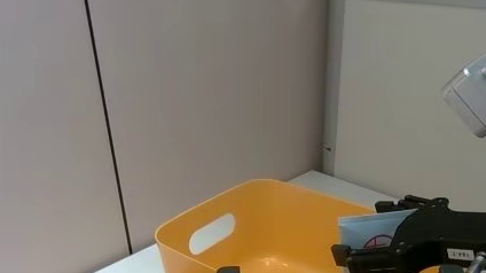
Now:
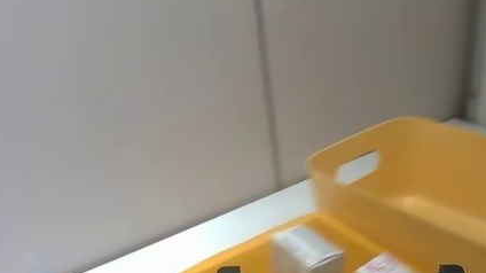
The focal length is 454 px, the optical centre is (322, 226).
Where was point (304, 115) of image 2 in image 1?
[153, 177]
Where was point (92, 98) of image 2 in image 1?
out of view
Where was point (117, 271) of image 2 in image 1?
out of view
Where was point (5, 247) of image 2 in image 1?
out of view
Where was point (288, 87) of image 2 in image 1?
[133, 151]
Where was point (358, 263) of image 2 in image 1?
out of view
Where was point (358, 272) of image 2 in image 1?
out of view
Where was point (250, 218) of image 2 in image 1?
out of view
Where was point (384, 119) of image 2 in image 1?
[241, 176]
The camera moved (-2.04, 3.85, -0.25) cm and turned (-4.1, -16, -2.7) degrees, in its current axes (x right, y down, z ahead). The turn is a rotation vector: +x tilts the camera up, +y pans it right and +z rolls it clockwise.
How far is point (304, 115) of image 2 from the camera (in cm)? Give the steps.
Match in image 1: (153, 177)
Lens distortion: small
With the camera's turn undone = (153, 177) rotated by (4.1, 16, 2.7) degrees = (289, 143)
Parallax in y = 143 − 115 = 28 px
Pixels from centre = 143 − 226 = -83 px
Depth = (focal length × move down − pixels from centre × move ahead) ÷ parallax = (454 × 3.85 − (-83) × (-0.25)) ÷ 28 = (1747.9 − 20.75) ÷ 28 = 1727.15 ÷ 28 = 61.7 cm
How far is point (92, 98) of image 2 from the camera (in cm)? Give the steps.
Match in image 1: out of view, so can't triangulate
Depth ≈ 42.0 cm
